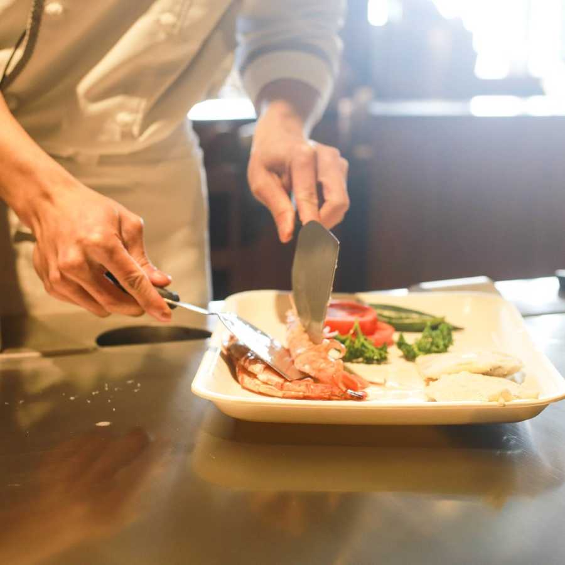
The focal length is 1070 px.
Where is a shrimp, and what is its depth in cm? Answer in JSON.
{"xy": [276, 382], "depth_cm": 82.2}
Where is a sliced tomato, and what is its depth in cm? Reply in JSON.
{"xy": [349, 316], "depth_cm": 102.3}
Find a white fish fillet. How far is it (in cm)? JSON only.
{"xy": [477, 389], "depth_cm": 77.8}
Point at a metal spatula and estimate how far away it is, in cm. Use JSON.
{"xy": [242, 333], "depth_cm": 88.4}
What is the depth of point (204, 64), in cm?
114.8
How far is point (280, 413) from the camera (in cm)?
76.3
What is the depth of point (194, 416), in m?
0.831
